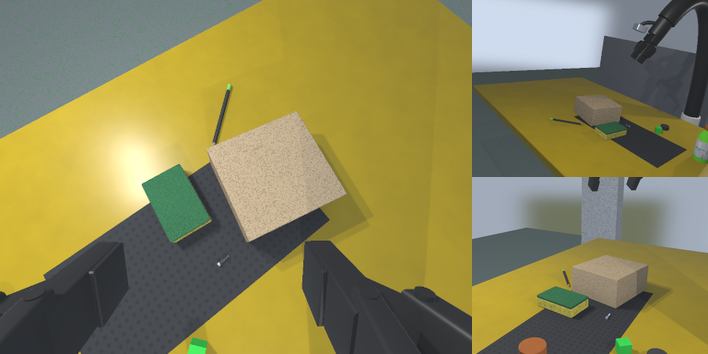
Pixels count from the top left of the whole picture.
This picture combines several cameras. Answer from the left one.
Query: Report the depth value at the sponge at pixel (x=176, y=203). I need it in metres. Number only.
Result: 0.357
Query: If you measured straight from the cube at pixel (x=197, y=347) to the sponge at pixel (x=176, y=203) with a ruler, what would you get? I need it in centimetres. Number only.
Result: 19.9
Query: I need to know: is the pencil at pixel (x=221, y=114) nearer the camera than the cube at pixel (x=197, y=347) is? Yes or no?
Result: no
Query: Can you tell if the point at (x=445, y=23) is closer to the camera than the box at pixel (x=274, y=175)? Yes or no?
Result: no
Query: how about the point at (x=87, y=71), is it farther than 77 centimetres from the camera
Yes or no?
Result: yes
